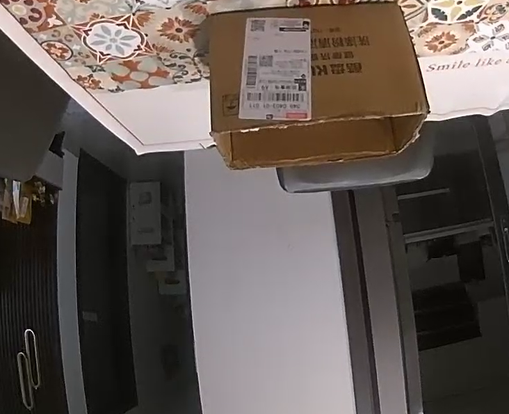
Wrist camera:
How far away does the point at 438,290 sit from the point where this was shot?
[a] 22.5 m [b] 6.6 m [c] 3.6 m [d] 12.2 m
[c] 3.6 m
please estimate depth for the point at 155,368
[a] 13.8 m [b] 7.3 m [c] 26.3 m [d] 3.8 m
[d] 3.8 m
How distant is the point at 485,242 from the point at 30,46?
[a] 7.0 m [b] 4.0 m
[b] 4.0 m
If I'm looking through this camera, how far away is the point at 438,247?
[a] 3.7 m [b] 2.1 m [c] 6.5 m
[a] 3.7 m
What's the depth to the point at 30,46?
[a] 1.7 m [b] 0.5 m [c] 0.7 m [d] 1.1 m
[b] 0.5 m
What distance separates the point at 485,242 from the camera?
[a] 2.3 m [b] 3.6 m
[b] 3.6 m
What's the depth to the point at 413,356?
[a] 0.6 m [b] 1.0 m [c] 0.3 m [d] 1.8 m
[d] 1.8 m
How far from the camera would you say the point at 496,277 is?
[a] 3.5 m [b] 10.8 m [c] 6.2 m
[a] 3.5 m
